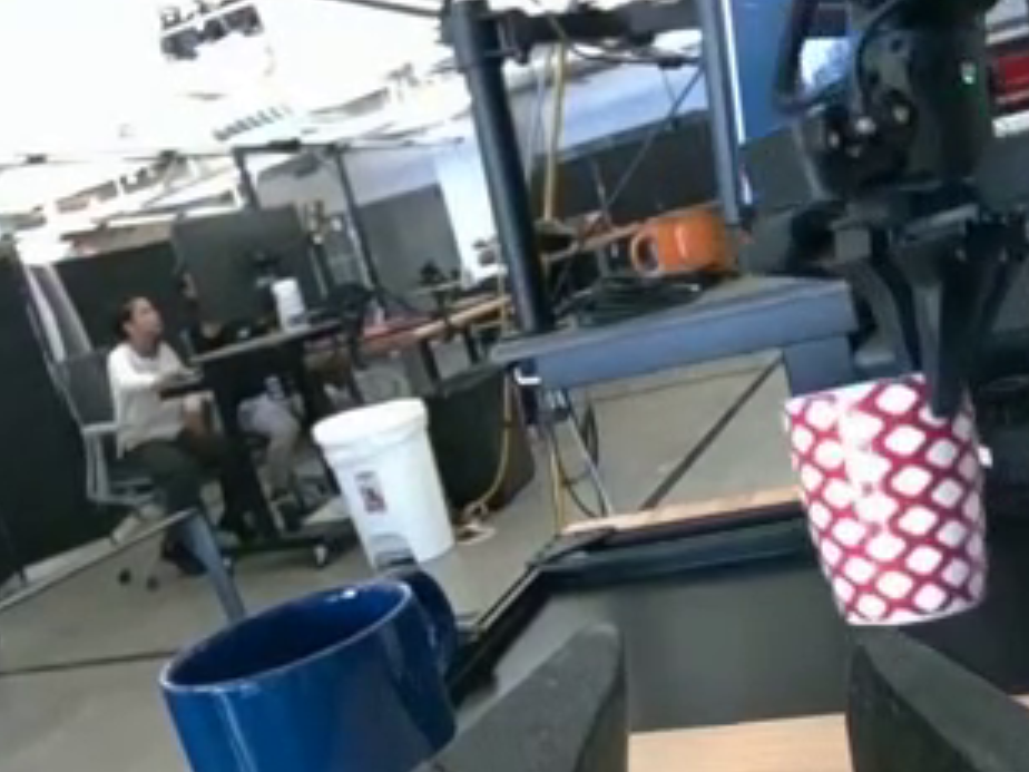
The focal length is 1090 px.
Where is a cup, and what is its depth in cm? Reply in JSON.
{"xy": [887, 456], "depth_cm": 45.9}
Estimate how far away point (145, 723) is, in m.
3.094
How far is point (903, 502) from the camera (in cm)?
46.3
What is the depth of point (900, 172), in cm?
43.3
